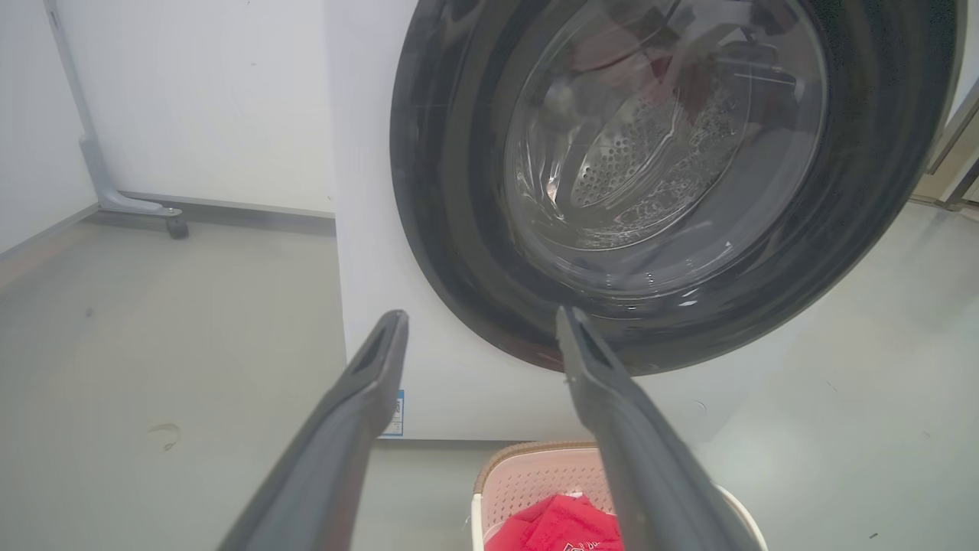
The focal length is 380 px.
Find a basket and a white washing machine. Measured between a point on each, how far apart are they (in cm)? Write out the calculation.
Basket: pixel (538, 469), depth ~ 47.7 cm
White washing machine: pixel (633, 159), depth ~ 37.3 cm
Difference across the image ~ 36.8 cm
Depth difference = 47.7 - 37.3 = 10.4 cm
Total distance = sqrt(difference across the image**2 + depth difference**2) = sqrt(36.8**2 + 10.4**2) = 38.2 cm
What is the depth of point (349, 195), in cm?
35.0
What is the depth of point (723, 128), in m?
0.350
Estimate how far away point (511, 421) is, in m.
0.551
